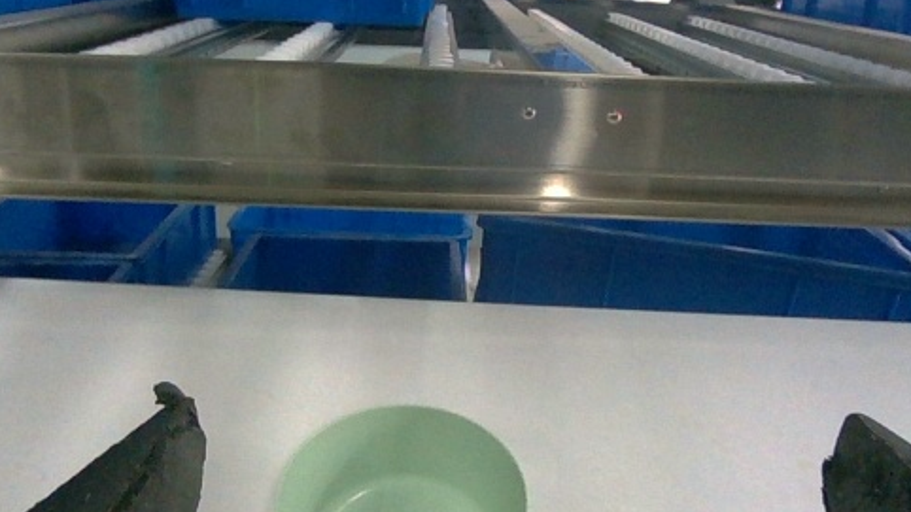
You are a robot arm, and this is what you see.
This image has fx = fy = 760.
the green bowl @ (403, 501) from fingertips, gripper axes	left 3.8 cm, down 25.1 cm, forward 21.1 cm
